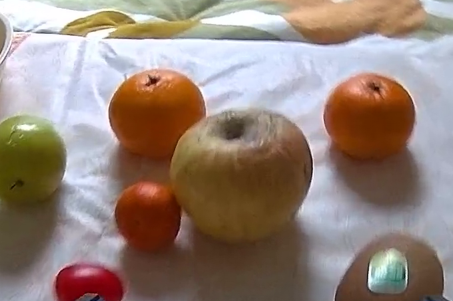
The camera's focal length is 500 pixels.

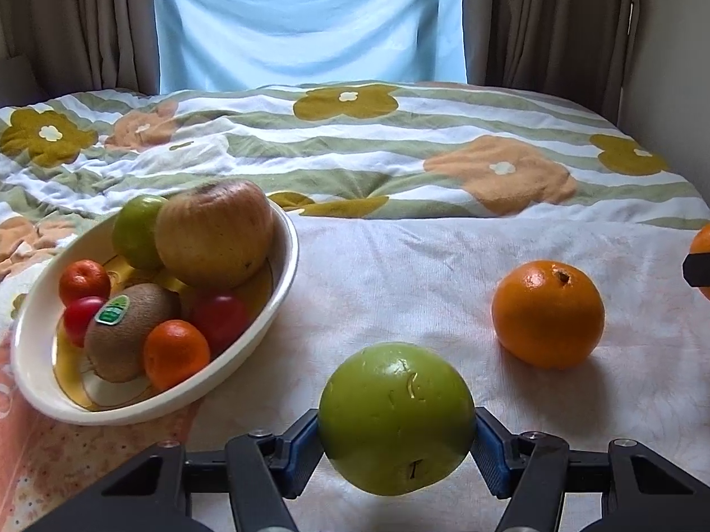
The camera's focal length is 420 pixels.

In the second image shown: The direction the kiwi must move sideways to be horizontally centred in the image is right.
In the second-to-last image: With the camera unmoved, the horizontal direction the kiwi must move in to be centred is left.
